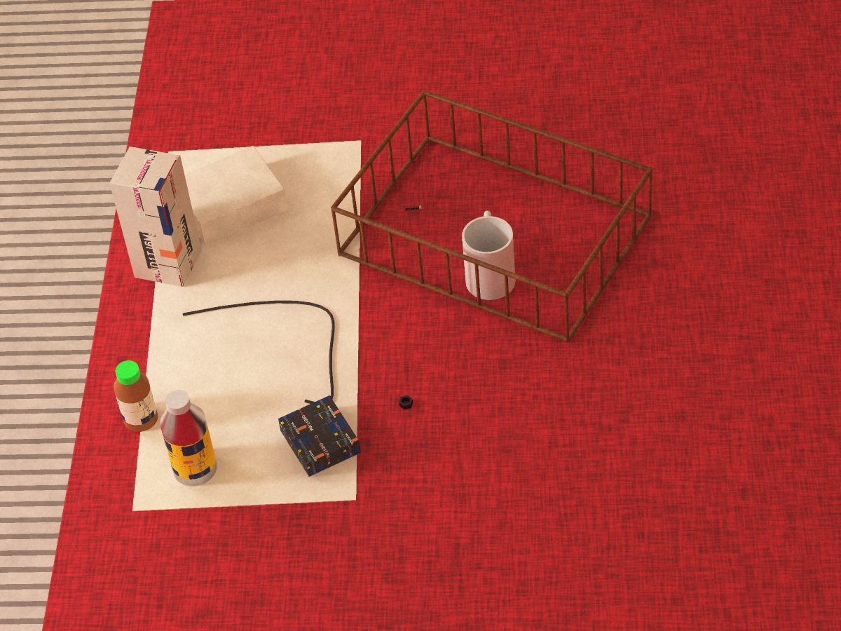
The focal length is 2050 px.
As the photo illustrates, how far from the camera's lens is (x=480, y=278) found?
2789 millimetres

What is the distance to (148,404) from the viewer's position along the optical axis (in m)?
2.683

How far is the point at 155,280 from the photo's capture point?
2.882 metres

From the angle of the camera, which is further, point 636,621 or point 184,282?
point 184,282

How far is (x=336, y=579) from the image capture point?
2541mm

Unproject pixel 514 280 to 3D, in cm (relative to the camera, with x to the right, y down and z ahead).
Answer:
(13.0, -4.9, 282.8)

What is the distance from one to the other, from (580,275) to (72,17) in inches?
87.40

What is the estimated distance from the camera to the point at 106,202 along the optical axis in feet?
13.803

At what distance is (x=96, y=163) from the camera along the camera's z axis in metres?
4.285

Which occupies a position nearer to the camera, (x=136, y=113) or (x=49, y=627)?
(x=49, y=627)

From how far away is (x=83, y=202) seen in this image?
4213 mm

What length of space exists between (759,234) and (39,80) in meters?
2.104

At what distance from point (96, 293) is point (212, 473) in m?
1.466

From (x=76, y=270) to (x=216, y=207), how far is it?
1.248m

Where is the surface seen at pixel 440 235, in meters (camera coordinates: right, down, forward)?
(0.028, -0.114, 2.906)

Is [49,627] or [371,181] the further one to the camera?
[371,181]

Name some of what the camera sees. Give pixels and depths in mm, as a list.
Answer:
- box (319, 435): 2651 mm

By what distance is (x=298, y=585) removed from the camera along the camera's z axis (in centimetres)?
253.9
